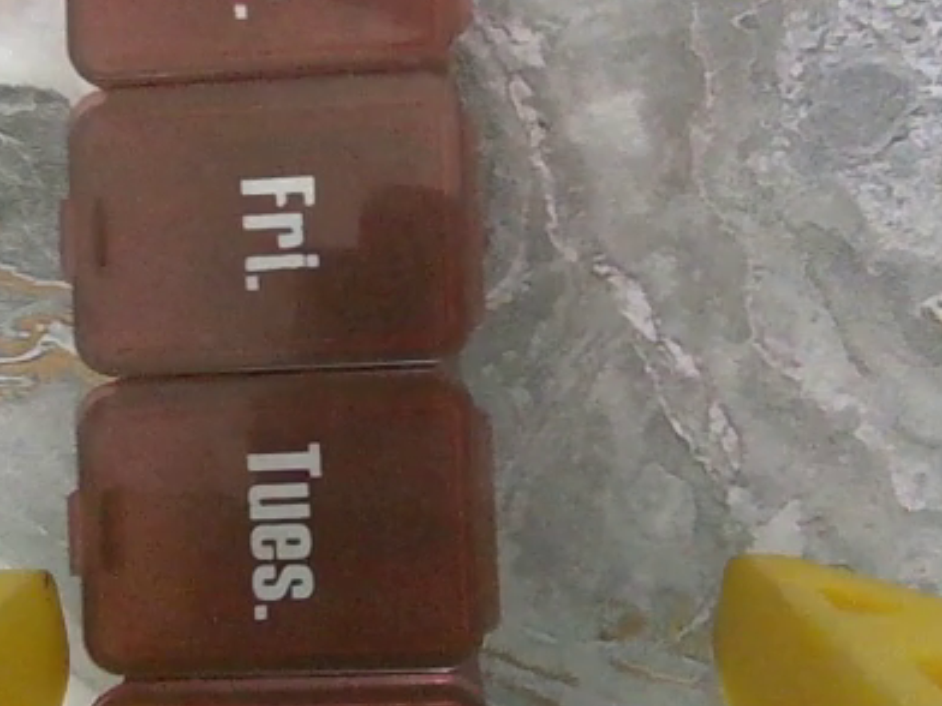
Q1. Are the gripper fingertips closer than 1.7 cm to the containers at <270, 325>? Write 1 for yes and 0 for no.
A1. 0

